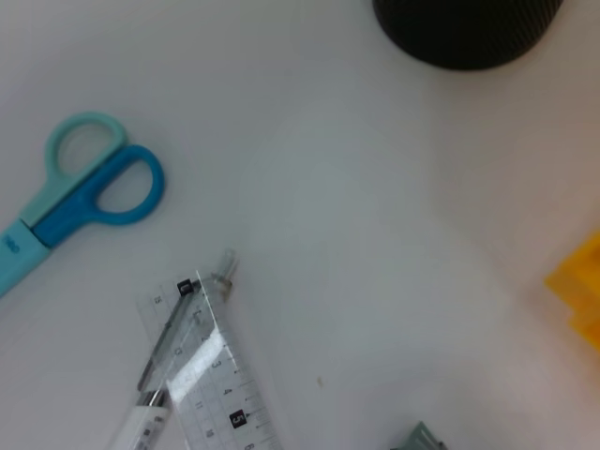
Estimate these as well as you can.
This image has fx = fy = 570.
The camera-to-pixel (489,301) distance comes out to eight inches.
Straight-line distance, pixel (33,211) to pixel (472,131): seven inches.
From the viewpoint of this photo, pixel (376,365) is eight inches away.
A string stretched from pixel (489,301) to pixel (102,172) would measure six inches.
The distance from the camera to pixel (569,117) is nine inches.
